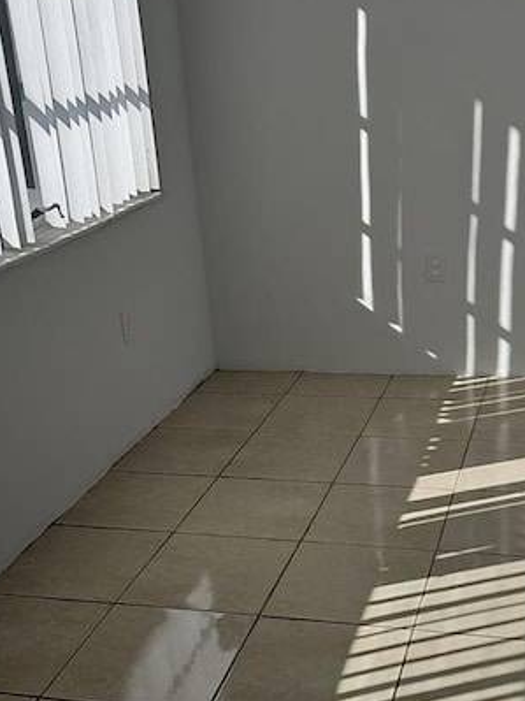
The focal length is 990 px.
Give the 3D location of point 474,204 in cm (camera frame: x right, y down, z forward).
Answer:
(84, -57, 401)

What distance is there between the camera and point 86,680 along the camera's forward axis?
91.6 inches

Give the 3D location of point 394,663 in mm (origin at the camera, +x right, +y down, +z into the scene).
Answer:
(316, 752, 2299)

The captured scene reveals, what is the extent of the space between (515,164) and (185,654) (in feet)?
7.96

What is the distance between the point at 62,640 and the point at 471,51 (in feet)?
8.68

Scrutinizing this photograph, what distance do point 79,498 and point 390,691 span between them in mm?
1472

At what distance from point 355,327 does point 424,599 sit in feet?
6.22

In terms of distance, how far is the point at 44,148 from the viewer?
3.20 m

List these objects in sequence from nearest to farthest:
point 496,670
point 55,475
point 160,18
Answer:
point 496,670 → point 55,475 → point 160,18

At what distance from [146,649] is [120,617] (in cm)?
18

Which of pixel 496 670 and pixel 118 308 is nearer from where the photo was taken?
pixel 496 670

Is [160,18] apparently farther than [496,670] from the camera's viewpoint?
Yes

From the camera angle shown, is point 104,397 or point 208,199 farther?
point 208,199

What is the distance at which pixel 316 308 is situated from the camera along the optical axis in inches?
170

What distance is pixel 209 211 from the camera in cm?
435

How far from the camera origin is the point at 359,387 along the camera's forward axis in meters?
4.19

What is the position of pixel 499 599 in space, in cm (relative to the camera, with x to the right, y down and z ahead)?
(63, 66, 253)

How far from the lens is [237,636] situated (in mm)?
2457

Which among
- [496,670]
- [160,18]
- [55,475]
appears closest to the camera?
[496,670]

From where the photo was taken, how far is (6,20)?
3013 mm

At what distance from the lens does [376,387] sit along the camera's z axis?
4.18 metres

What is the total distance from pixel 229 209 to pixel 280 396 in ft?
2.68

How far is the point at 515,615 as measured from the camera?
8.04 ft
